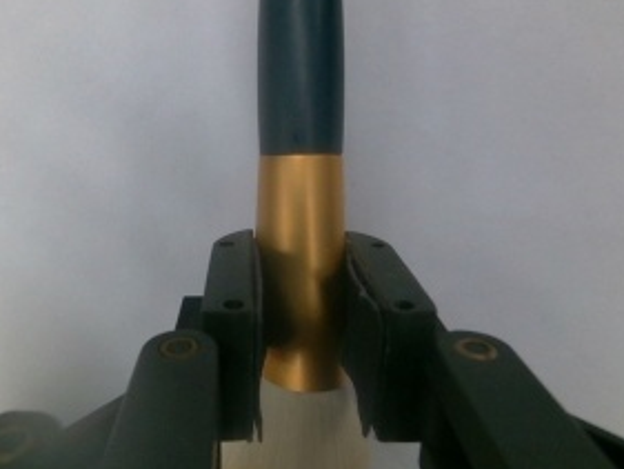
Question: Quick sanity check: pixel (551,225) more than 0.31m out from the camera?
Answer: no

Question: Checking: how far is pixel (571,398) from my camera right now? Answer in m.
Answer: 0.136m

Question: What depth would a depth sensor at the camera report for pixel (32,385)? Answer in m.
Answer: 0.137m

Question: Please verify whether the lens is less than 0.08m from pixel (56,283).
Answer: no

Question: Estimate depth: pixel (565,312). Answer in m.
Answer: 0.133m

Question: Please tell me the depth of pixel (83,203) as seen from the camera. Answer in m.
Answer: 0.131m

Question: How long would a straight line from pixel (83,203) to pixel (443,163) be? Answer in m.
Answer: 0.099m

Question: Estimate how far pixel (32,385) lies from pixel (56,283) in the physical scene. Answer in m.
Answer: 0.034m

